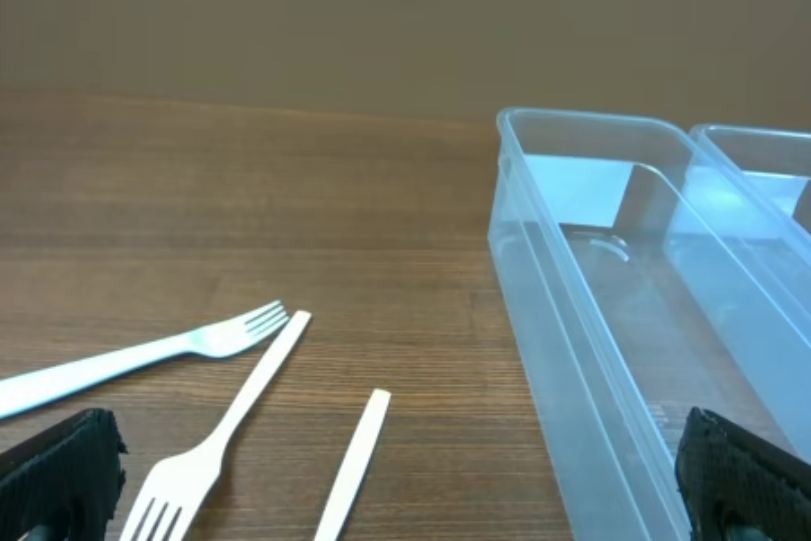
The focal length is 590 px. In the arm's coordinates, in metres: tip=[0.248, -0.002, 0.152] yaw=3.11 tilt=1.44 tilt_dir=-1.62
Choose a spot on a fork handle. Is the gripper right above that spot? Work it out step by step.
Fork handle: pixel (15, 394)
Spot straight below the gripper: below the image
Offset right in the image ≈ -0.172 m
Offset up in the image ≈ 0.130 m
Image right, in the arm's axes = (cos(yaw), sin(yaw)) = (cos(3.11), sin(3.11)) = (-1.000, 0.032)
Image up, in the arm's axes = (-sin(yaw), cos(yaw)) = (-0.032, -1.000)
Move = offset right * image right + offset up * image up = -0.172 * (-1.000, 0.032) + 0.130 * (-0.032, -1.000) = (0.168, -0.136) m
New position = tip + move = (0.248, -0.002) + (0.168, -0.136) = (0.416, -0.138) m
Length of the move = sqrt(0.168^2 + (-0.136)^2) = 0.216 m
Lined up (within 0.02 m)? 0.216 >= 0.02, so no
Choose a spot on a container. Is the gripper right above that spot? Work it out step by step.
Container: pixel (655, 254)
Spot straight below the gripper: below the image
Offset right in the image ≈ 0.211 m
Offset up in the image ≈ 0.299 m
Image right, in the arm's axes = (cos(yaw), sin(yaw)) = (cos(3.11), sin(3.11)) = (-1.000, 0.032)
Image up, in the arm's axes = (-sin(yaw), cos(yaw)) = (-0.032, -1.000)
Move = offset right * image right + offset up * image up = 0.211 * (-1.000, 0.032) + 0.299 * (-0.032, -1.000) = (-0.221, -0.292) m
New position = tip + move = (0.248, -0.002) + (-0.221, -0.292) = (0.027, -0.294) m
Length of the move = sqrt((-0.221)^2 + (-0.292)^2) = 0.366 m
Lined up (within 0.02 m)? 0.366 >= 0.02, so no
